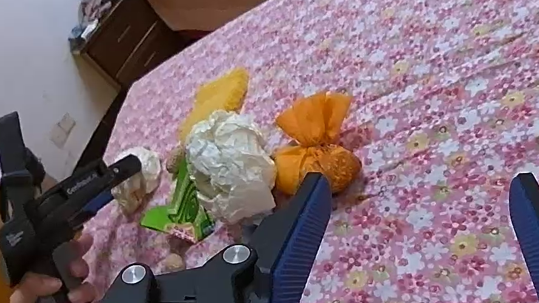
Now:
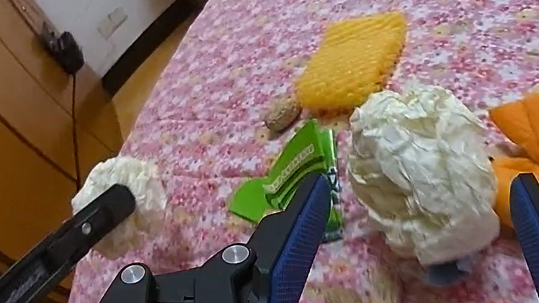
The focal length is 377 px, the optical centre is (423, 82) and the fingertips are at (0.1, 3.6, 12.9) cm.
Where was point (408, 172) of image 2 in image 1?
[205, 163]
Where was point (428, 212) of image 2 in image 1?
[220, 185]
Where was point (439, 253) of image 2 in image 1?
[233, 212]
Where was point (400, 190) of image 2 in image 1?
[206, 177]
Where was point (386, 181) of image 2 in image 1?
[200, 173]
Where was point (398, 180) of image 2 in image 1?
[202, 170]
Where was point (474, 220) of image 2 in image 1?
[245, 185]
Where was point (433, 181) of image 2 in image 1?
[217, 165]
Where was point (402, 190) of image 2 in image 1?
[207, 176]
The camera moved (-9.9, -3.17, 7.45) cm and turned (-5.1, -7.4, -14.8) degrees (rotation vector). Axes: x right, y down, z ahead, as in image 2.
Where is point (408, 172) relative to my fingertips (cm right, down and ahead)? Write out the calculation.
Match in image 1: (205, 163)
Lens distortion: too large to triangulate
Estimated depth ≈ 12.7 cm
Right of the camera = (x - centre x) * depth / focal length = (408 - 423) * 12.7 / 377 = -0.5 cm
Down from the camera = (y - centre y) * depth / focal length = (172 - 82) * 12.7 / 377 = 3.0 cm
From the fingertips = (right, down, depth) - fingertips = (-0.5, 3.0, 12.7) - (0.1, 3.6, 12.9) = (-0.6, -0.6, -0.2) cm
Between the fingers? yes
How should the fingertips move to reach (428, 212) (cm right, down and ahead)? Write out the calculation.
Match in image 1: (220, 185)
Lens distortion: too large to triangulate
Estimated depth ≈ 12.4 cm
Right of the camera = (x - centre x) * depth / focal length = (428 - 423) * 12.4 / 377 = 0.2 cm
Down from the camera = (y - centre y) * depth / focal length = (212 - 82) * 12.4 / 377 = 4.3 cm
From the fingertips = (right, down, depth) - fingertips = (0.2, 4.3, 12.4) - (0.1, 3.6, 12.9) = (0.1, 0.7, -0.5) cm
Between the fingers? yes
